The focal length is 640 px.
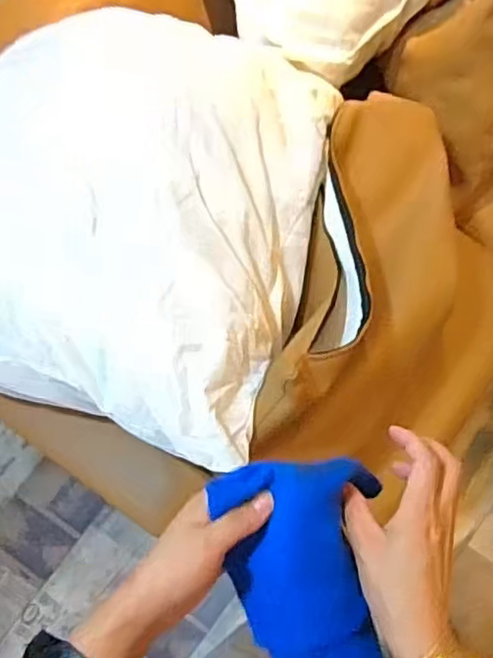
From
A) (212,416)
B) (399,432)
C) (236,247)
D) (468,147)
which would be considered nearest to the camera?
(399,432)

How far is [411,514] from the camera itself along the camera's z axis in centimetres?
37.0

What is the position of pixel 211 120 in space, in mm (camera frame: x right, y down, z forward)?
(-34, -217, 774)

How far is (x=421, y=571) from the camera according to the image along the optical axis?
356 millimetres

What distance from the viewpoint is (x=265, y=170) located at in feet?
2.626

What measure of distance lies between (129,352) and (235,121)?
30.5 centimetres

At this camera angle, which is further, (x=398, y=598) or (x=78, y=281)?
(x=78, y=281)

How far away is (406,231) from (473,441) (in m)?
0.777

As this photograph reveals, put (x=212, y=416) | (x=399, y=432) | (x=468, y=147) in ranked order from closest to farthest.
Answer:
(x=399, y=432), (x=212, y=416), (x=468, y=147)

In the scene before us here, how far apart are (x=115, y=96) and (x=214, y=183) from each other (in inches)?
5.30

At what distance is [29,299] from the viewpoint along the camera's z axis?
2.170 feet

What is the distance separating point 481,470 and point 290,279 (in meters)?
0.840

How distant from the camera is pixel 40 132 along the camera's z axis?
71.9 centimetres

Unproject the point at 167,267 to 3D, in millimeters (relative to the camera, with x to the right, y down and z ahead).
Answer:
(-75, -54, 664)

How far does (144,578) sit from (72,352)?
1.139 feet

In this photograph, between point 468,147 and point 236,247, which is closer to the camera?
point 236,247

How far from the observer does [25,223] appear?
2.196 ft

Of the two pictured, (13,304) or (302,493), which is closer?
(302,493)

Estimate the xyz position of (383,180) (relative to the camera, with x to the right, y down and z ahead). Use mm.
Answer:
(173, -174, 838)

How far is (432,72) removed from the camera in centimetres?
99.0

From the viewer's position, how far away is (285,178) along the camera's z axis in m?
0.823

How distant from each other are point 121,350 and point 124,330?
2.0 cm

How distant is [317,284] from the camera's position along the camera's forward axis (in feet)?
2.730
